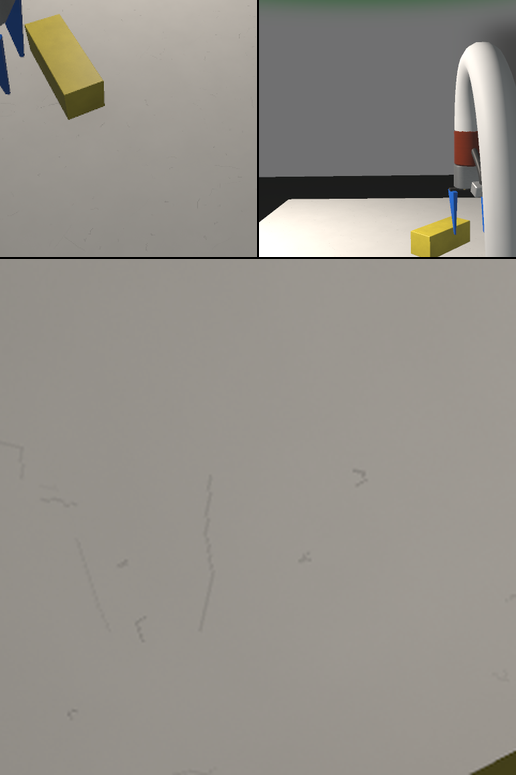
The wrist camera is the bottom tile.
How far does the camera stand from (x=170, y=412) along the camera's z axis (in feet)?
0.491

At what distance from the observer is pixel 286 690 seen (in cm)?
16.2

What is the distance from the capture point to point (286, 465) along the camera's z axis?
151mm

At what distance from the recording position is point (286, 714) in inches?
6.42

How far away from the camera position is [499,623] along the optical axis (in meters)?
0.156
